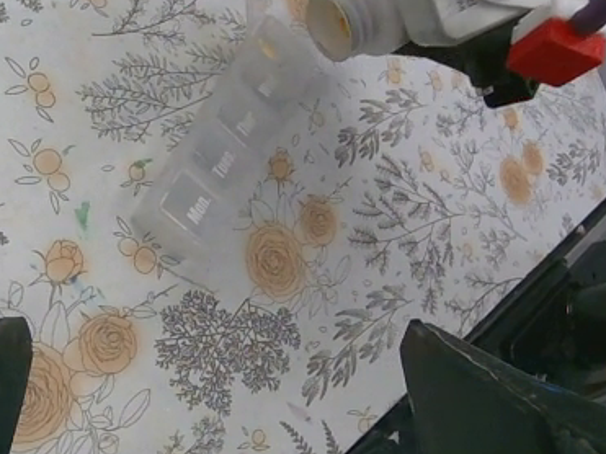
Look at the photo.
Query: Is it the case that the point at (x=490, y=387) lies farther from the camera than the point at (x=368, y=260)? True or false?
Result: False
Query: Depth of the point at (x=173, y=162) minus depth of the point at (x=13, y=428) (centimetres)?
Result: 15.6
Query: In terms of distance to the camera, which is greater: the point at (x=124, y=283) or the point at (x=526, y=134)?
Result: point at (x=526, y=134)
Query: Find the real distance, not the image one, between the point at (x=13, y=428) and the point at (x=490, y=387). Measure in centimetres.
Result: 9.9
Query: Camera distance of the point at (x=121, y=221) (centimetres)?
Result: 28.4
